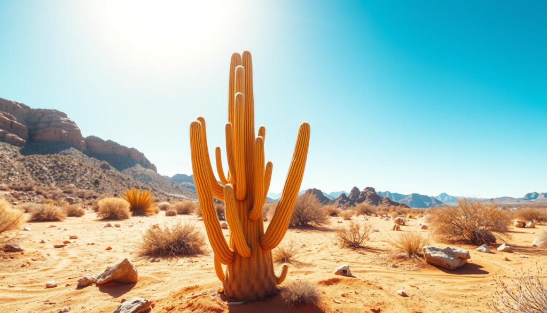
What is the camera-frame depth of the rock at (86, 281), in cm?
409.8
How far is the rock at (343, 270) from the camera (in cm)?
453.1
